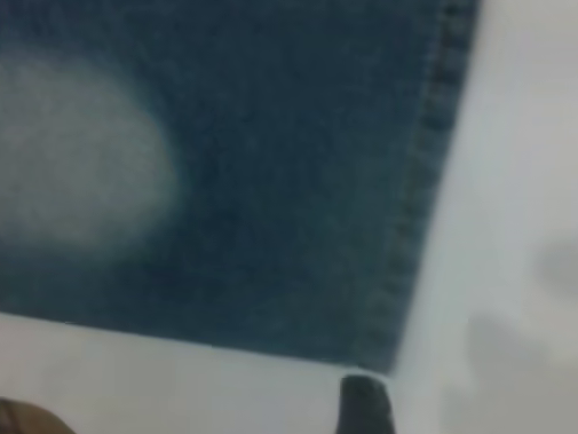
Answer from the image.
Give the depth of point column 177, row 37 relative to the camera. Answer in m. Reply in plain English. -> Estimated at 0.351 metres.
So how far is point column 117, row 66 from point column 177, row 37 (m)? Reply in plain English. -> ~0.036 metres
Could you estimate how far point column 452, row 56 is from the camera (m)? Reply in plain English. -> It's about 0.317 metres away.
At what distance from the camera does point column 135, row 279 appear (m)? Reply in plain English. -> About 0.349 metres.
